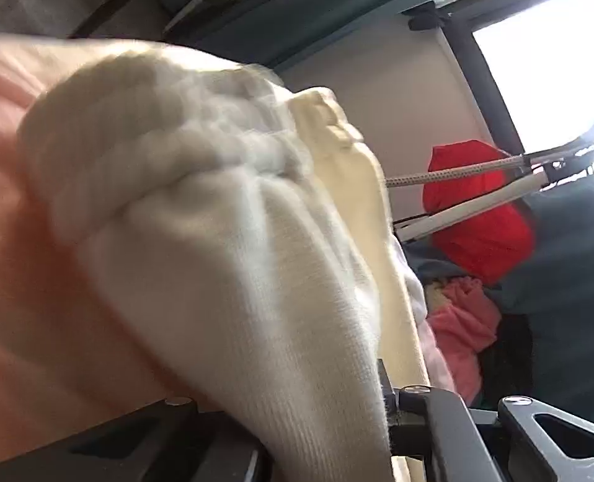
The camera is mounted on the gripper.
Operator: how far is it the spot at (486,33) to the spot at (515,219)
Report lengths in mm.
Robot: 796 mm
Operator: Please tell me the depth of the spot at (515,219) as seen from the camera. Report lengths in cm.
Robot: 119.7 cm
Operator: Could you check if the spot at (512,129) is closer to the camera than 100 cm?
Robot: no
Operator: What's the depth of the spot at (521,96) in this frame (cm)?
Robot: 150.9 cm
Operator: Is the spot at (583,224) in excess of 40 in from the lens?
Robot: yes
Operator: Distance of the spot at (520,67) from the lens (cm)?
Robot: 149.4 cm
